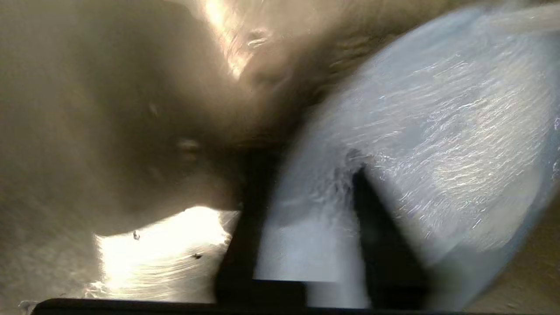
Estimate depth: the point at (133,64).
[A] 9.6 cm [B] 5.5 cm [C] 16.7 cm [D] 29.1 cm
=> A
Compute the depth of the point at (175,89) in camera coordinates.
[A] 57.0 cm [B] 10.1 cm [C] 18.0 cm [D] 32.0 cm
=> B
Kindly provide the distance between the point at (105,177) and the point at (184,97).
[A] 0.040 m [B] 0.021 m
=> A
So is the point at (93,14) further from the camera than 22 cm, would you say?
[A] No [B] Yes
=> A
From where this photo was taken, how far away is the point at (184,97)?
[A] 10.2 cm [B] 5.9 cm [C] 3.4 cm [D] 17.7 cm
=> A
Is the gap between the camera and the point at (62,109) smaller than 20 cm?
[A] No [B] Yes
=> B
